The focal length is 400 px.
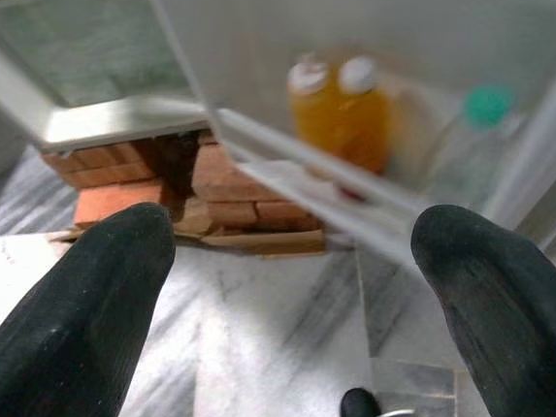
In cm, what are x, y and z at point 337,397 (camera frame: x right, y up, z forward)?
(10.3, -33.2, 69.5)

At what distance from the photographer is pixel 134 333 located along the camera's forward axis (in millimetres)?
79

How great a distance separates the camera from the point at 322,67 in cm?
41.0

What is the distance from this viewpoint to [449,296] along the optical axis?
3.44 inches

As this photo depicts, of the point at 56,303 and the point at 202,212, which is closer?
the point at 56,303

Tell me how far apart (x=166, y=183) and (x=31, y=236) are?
38.4 centimetres

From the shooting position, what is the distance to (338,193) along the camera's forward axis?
19.39 inches

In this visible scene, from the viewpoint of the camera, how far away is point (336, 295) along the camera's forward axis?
77.9 cm

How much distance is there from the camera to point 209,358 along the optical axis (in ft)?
2.511

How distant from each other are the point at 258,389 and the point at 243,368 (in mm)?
47

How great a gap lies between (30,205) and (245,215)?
24.82 inches

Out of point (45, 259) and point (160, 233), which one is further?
point (45, 259)

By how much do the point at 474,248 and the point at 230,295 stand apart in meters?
0.774

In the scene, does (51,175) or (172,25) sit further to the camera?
(51,175)

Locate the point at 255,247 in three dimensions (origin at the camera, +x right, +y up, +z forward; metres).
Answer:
(-0.049, -0.084, 0.839)

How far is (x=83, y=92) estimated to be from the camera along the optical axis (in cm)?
76.9

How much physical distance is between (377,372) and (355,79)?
1.747 feet

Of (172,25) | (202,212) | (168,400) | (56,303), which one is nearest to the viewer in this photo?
(56,303)

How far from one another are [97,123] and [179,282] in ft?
1.210

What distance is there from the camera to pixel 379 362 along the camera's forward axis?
709mm

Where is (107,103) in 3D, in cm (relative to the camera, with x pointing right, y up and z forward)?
(-34.9, 21.4, 79.0)

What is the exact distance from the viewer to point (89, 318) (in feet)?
0.202

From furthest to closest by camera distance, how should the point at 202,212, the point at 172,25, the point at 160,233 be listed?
the point at 202,212 > the point at 172,25 > the point at 160,233
